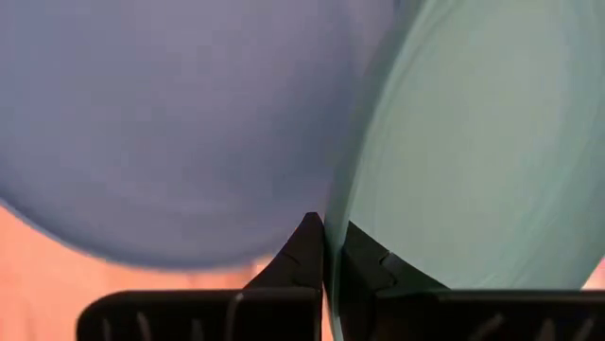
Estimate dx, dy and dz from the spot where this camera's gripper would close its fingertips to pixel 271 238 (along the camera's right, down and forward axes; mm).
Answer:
(-29, 24, 91)

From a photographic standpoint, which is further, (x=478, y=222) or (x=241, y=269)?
(x=241, y=269)

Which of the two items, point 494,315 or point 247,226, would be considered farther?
point 247,226

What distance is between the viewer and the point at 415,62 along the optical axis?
0.130 m

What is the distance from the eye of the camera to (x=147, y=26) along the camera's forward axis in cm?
17.3

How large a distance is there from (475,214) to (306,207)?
0.328ft

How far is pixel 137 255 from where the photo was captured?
0.591ft

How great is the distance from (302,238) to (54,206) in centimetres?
16.1

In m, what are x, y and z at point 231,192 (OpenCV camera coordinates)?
(-0.044, 0.013, 0.196)

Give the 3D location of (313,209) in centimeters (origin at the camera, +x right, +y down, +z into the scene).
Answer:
(0.9, 2.5, 20.7)

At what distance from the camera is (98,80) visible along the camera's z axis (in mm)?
170

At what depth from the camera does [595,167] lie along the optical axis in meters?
0.192

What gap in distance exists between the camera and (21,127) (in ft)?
0.530

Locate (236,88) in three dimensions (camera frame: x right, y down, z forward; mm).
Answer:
(-39, -51, 189)

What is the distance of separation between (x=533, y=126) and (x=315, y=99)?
0.125m

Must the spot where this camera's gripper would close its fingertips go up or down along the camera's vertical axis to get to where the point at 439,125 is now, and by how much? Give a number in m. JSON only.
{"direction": "up", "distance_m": 0.041}

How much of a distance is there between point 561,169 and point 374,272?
18.7 centimetres

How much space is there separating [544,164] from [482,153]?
2.10 inches

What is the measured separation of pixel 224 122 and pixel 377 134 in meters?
0.099

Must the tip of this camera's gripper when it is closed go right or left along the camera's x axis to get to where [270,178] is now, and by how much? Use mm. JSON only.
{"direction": "left", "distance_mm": 30}

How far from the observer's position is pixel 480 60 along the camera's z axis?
0.140m

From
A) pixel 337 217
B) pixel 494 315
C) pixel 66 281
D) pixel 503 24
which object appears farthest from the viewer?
pixel 66 281

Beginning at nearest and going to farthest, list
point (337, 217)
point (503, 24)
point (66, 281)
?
1. point (337, 217)
2. point (503, 24)
3. point (66, 281)

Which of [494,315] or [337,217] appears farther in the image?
[337,217]

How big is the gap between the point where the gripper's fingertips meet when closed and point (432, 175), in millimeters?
71

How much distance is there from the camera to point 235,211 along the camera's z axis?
0.197 m

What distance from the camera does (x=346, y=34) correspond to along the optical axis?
19.8cm
